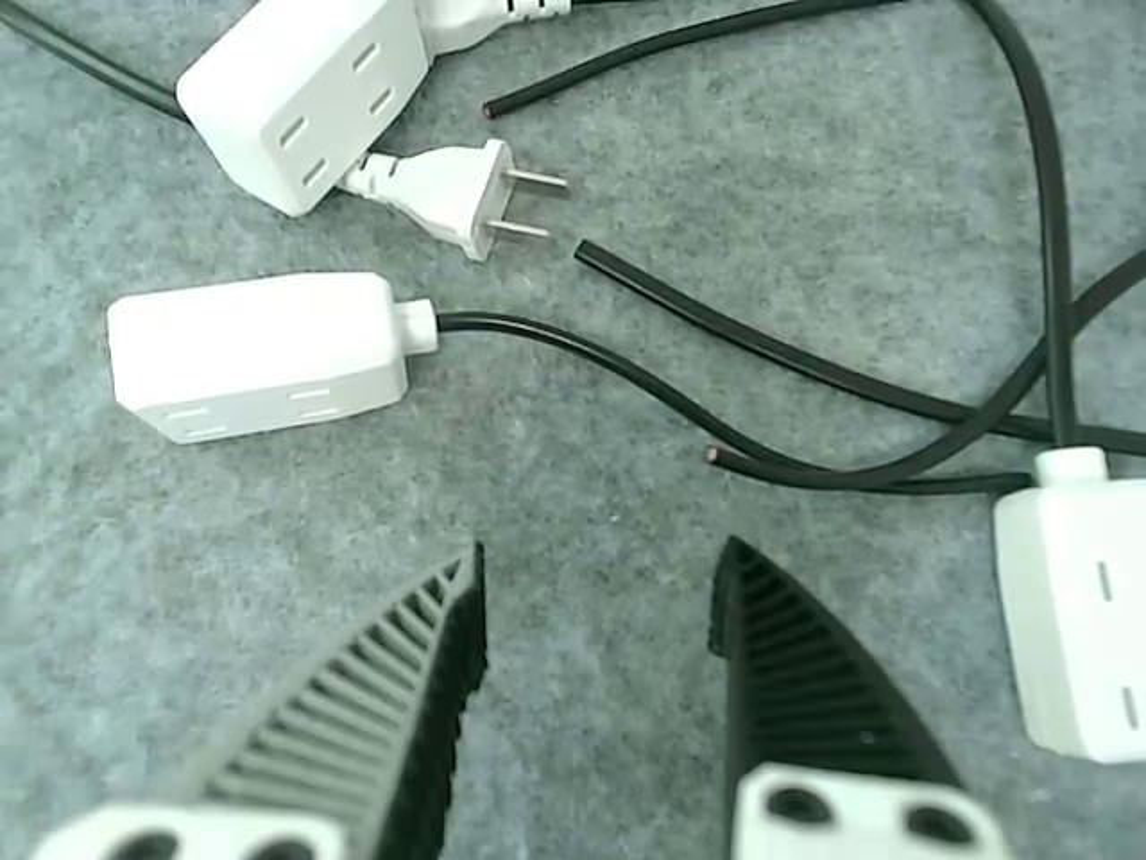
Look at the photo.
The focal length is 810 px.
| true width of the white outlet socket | 30 millimeters |
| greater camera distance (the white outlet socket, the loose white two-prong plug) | the loose white two-prong plug |
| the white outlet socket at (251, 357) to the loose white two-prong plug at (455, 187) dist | 58 millimeters |
